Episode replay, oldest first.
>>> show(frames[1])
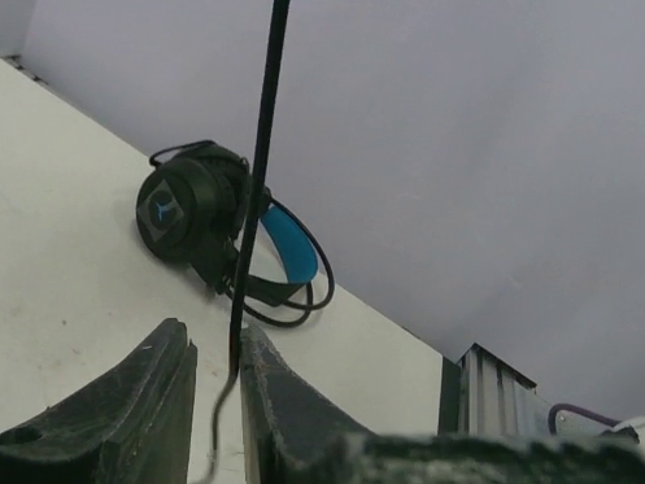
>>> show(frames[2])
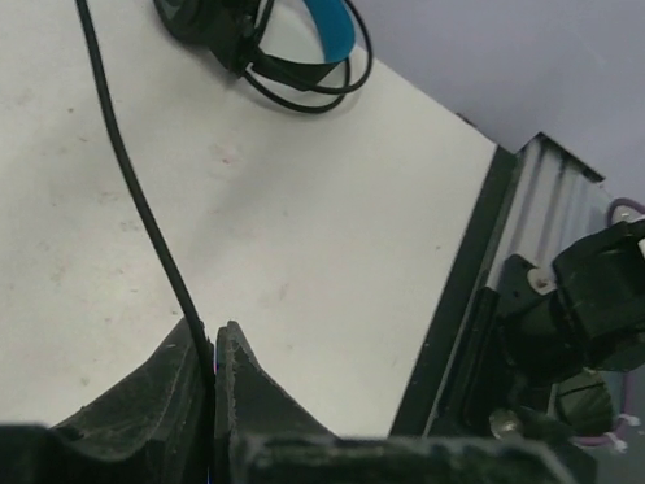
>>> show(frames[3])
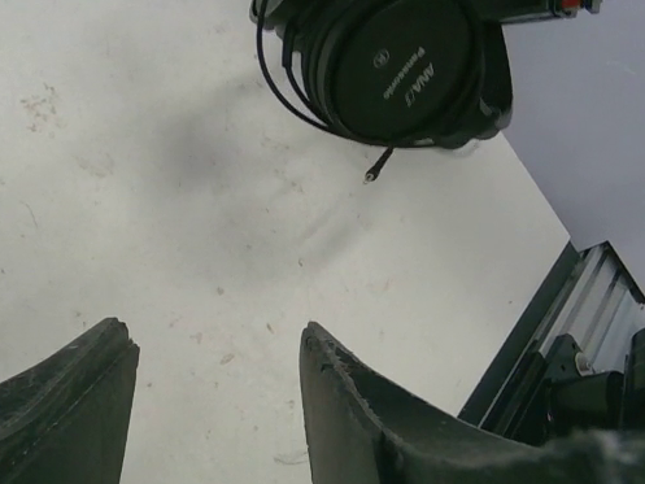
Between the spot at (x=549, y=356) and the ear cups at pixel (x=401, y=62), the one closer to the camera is the ear cups at pixel (x=401, y=62).
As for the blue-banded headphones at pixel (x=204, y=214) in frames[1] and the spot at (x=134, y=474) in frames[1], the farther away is the blue-banded headphones at pixel (x=204, y=214) in frames[1].
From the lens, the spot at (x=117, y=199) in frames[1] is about fifty-eight centimetres away.
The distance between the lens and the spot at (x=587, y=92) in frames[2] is sixty-six centimetres.
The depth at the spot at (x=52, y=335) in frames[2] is thirty-three centimetres.
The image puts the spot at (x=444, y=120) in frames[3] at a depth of twenty-five centimetres.
